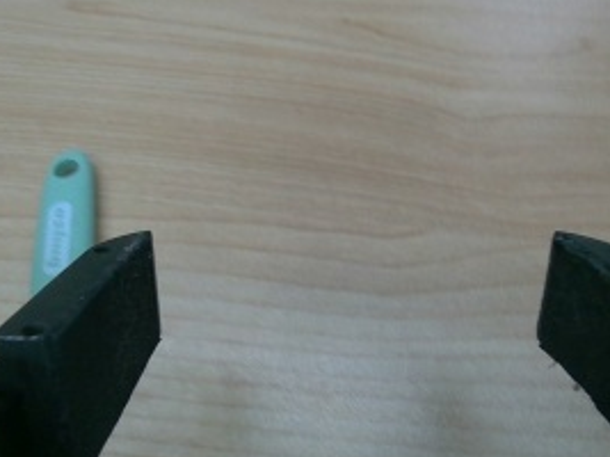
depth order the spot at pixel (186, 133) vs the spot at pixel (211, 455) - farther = spot at pixel (186, 133)
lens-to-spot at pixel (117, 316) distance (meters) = 0.079
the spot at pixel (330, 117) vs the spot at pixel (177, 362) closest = spot at pixel (177, 362)
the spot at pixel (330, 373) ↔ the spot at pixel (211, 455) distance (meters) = 0.036
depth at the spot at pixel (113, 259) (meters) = 0.082
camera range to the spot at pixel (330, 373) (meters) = 0.132
